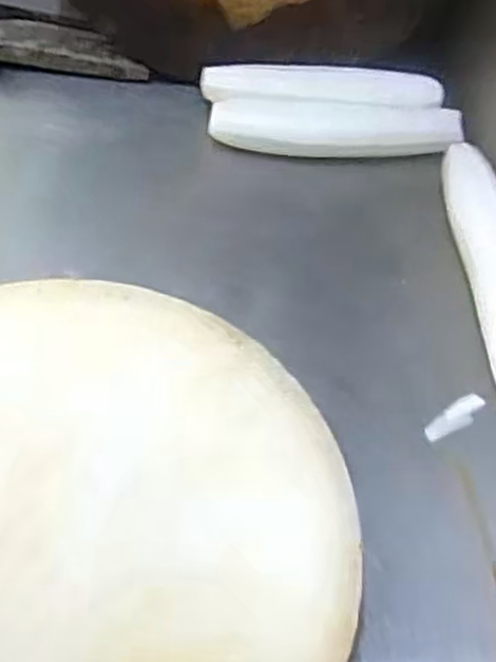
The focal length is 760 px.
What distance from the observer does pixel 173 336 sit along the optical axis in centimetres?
58.9

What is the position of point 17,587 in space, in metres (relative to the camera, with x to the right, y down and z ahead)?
(-0.145, 0.161, 0.482)

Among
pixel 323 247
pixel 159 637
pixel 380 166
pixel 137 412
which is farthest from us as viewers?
pixel 380 166

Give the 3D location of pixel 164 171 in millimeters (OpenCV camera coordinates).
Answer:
(-85, -162, 767)

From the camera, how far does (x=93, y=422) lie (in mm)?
549

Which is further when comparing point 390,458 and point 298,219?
point 298,219

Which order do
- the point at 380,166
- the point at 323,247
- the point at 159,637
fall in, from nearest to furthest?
the point at 159,637 < the point at 323,247 < the point at 380,166

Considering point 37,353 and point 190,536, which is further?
point 37,353

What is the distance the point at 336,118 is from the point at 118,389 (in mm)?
385

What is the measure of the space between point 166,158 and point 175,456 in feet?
1.169

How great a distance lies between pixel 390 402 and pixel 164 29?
0.479 meters

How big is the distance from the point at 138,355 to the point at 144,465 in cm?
8.6

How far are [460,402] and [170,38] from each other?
49.7cm

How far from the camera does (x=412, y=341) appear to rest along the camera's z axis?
2.186ft

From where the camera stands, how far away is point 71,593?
0.486 m

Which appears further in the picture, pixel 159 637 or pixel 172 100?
pixel 172 100

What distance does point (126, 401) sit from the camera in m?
0.559

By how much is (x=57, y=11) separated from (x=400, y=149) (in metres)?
0.404

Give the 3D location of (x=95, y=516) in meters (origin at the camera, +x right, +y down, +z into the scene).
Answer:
(-0.103, 0.125, 0.516)

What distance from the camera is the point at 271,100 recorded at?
2.573 ft

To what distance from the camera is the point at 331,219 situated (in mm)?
748

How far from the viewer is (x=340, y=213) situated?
756 mm

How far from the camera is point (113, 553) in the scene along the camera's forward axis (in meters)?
0.503
